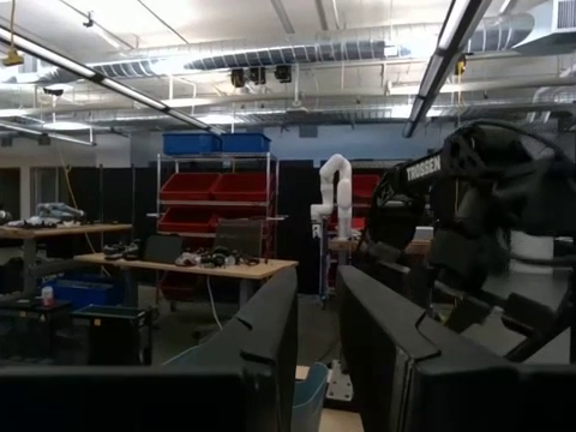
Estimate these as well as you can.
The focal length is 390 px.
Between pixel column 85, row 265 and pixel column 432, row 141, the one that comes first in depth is pixel column 85, row 265.
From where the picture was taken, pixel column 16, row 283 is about 10.6 ft away.
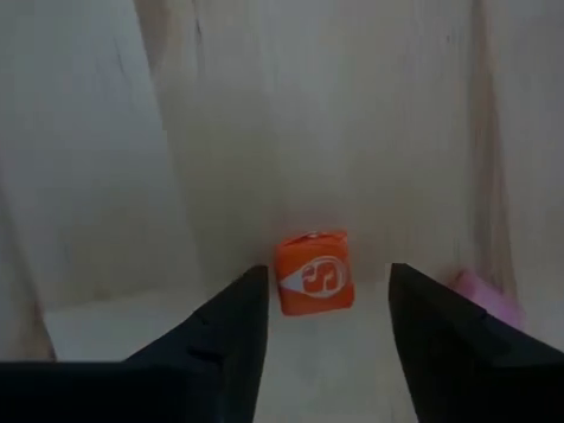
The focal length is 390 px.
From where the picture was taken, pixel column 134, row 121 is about 0.3 ft away.
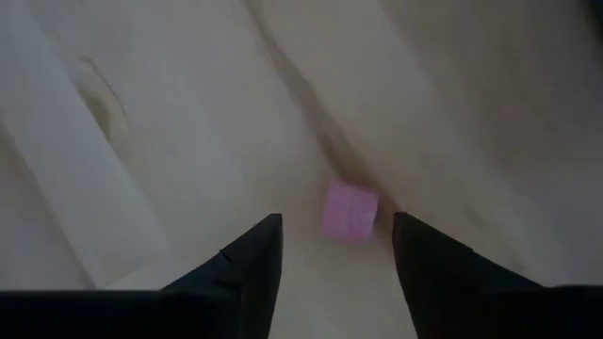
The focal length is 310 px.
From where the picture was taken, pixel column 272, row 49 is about 0.4 ft away.
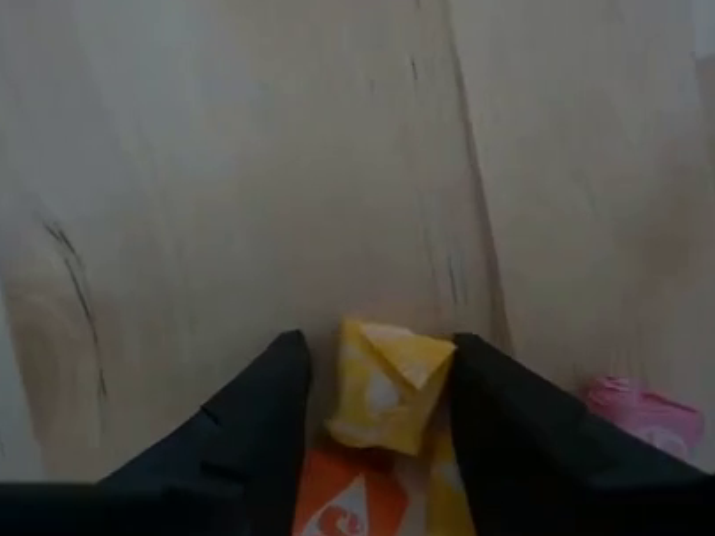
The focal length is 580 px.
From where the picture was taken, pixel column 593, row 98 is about 0.4 ft away.
